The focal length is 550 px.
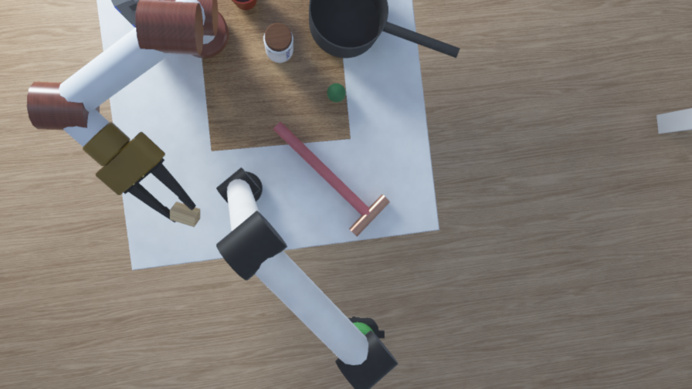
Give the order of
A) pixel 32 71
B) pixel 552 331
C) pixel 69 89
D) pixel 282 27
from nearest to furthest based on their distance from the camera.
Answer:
pixel 69 89 → pixel 282 27 → pixel 32 71 → pixel 552 331

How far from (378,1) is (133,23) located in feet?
1.724

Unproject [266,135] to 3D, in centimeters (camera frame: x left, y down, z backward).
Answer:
(18.0, -13.4, -124.2)

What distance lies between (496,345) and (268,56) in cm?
135.4

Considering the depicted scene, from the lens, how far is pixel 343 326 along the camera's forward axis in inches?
27.58

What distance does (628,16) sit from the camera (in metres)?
2.018

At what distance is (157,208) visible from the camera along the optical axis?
42.25 inches

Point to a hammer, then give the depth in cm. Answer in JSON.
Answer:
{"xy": [334, 181], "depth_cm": 123.3}

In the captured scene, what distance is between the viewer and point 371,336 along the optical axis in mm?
729

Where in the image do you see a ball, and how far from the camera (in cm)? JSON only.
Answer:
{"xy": [336, 93], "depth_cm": 121.3}

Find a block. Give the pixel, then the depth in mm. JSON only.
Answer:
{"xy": [184, 214], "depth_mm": 1053}

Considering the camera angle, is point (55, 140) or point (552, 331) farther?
point (552, 331)

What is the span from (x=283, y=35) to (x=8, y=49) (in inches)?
47.59

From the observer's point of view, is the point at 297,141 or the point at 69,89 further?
the point at 297,141

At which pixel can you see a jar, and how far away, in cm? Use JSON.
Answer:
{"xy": [279, 42], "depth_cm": 113.2}

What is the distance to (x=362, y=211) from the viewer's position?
4.072ft

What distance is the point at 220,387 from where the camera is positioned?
1.892 metres

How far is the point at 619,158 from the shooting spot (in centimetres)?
202.2

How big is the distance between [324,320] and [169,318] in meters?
1.344

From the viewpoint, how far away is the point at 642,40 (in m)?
2.025

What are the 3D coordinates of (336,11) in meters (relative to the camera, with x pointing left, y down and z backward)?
(0.022, -0.419, -1.249)
